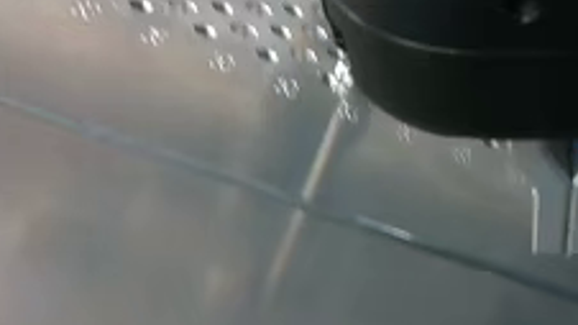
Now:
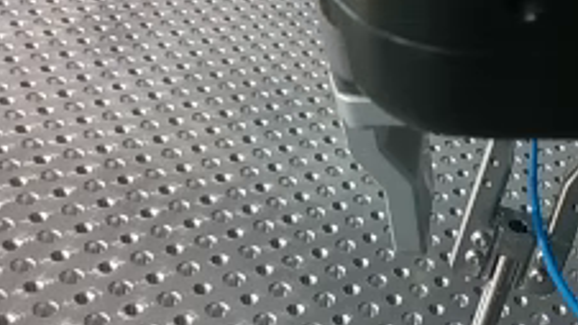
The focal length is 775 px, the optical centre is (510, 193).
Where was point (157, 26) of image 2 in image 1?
out of view
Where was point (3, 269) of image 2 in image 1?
out of view
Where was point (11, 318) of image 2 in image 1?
out of view
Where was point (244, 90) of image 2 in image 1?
out of view
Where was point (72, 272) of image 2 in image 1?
out of view
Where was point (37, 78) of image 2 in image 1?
out of view
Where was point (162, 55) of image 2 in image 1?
out of view
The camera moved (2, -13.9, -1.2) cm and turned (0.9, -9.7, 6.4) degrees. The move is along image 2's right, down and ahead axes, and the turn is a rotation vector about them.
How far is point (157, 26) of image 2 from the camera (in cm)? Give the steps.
Match in image 1: out of view, so can't triangulate
Depth by eye ≈ 51.0 cm
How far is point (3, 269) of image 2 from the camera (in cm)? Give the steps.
Match in image 1: out of view, so can't triangulate
Depth by eye ≈ 31.5 cm
